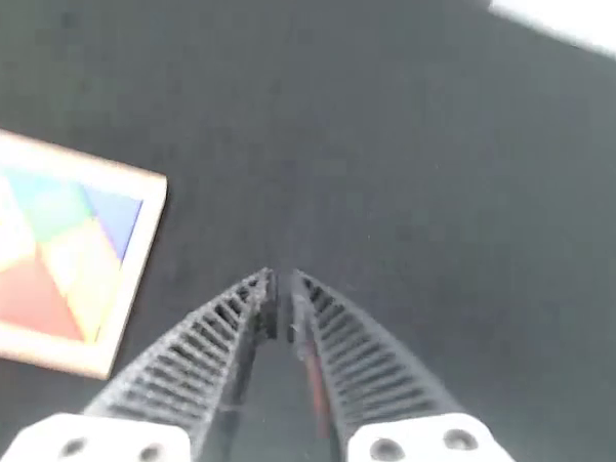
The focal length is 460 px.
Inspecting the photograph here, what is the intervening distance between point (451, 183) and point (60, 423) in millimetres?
338

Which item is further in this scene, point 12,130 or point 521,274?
point 521,274

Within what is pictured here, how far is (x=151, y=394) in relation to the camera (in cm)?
8.6

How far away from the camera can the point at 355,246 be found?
337mm

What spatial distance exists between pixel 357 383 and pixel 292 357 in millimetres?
221

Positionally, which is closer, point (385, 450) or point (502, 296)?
point (385, 450)

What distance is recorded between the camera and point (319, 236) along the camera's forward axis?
0.333 metres

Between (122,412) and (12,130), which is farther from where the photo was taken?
(12,130)

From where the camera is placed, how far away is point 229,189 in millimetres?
329

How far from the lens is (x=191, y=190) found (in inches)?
12.72

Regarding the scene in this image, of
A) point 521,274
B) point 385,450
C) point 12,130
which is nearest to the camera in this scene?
point 385,450

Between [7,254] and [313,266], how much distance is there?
190 mm

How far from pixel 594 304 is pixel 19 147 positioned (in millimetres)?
431

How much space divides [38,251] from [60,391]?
0.278ft

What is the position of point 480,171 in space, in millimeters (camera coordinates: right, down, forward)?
(141, -49, 380)

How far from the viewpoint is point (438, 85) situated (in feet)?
1.308

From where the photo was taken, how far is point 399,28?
411 millimetres

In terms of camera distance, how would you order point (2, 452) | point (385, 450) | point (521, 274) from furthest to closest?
point (521, 274) > point (2, 452) > point (385, 450)

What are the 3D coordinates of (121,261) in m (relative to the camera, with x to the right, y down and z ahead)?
(-0.118, 0.019, 0.296)

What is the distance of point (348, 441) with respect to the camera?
0.077 metres

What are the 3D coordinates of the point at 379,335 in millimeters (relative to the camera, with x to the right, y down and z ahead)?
(16, 23, 102)

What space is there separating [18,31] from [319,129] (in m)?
0.231

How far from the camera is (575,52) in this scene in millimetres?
448
